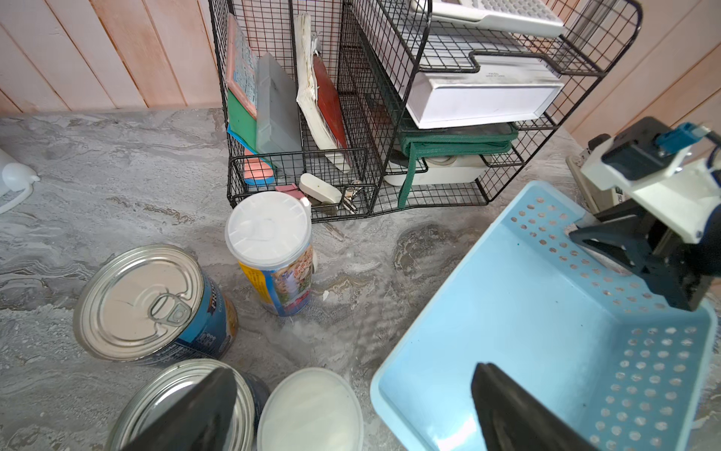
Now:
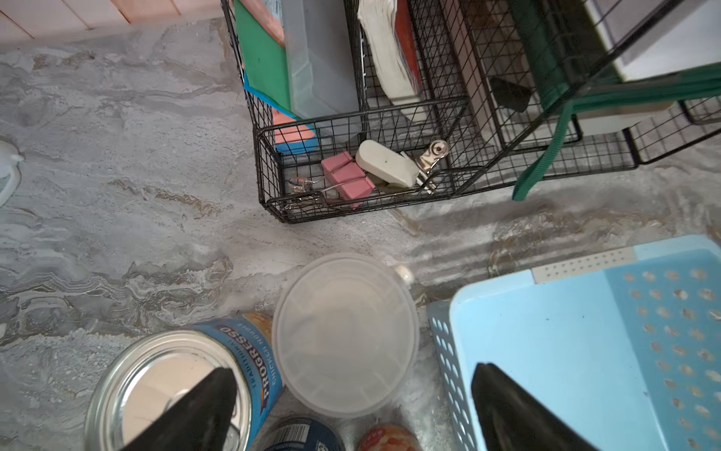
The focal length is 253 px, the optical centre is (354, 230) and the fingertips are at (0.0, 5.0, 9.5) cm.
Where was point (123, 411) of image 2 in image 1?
[107, 296]
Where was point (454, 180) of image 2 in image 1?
[368, 205]
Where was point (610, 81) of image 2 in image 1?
[412, 128]
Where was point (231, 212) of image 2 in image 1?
[202, 221]
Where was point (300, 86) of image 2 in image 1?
[263, 136]
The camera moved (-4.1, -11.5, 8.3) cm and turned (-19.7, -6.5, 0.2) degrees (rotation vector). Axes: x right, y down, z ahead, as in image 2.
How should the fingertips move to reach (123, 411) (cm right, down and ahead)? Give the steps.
Same point in image 1: (107, 296)
Lens distortion: small
With the camera's turn undone = (107, 296) rotated by (19.7, 6.5, -0.2) degrees = (163, 206)
Disparity in y = 206 - 411 = -205 px
Pixels from centre = 206 - 230 = -24 px
Depth = (focal length × move down - pixels from centre × move ahead) / disparity = (253 × (-11.5) - (-24) × 8.3) / (-205) = (-2909.5 - (-199.2)) / (-205) = -2710.3 / (-205) = 13.2 cm
Right of the camera ≈ -12.1 cm
Down from the camera ≈ 8.9 cm
From the fingertips = (right, down, depth) - fingertips = (-12.1, 8.9, 13.2) - (0.0, 5.0, 9.5) = (-12.1, 3.9, 3.7) cm
Between the fingers? no
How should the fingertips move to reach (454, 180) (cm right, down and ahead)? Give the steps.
Same point in image 1: (368, 205)
Lens distortion: small
With the camera's turn undone = (368, 205) rotated by (19.7, 6.5, -0.2) degrees = (400, 109)
Disparity in y = 109 - 180 = -71 px
Pixels from centre = 109 - 230 = -121 px
Depth = (focal length × move down - pixels from centre × move ahead) / disparity = (253 × (-11.5) - (-121) × 8.3) / (-71) = (-2909.5 - (-1004.3)) / (-71) = -1905.2 / (-71) = 26.8 cm
Right of the camera ≈ 10.7 cm
Down from the camera ≈ -4.9 cm
From the fingertips = (right, down, depth) - fingertips = (10.7, -4.9, 26.8) - (0.0, 5.0, 9.5) = (10.7, -9.9, 17.3) cm
Between the fingers? no
